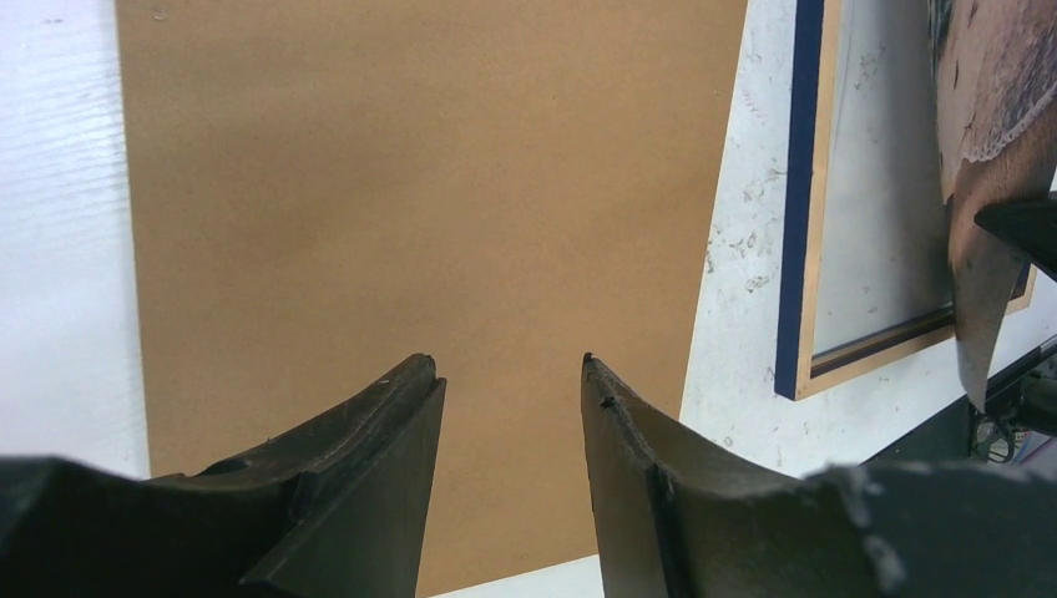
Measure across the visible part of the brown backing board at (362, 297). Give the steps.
Actual span ≈ 30.1 cm
Opposite edges: (138, 297), (696, 297)
Span in the image = 696 - 138 = 558 px
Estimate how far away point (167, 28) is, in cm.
20.3
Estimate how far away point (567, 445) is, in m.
0.338
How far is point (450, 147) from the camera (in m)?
0.261
